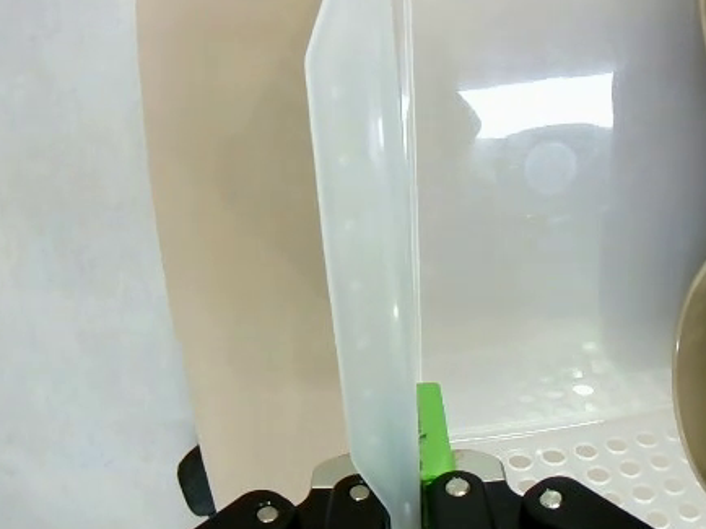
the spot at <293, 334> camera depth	225 mm
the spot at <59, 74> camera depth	1047 mm
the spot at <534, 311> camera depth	201 mm
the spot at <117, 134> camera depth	1091 mm
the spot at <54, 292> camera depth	1276 mm
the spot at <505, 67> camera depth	170 mm
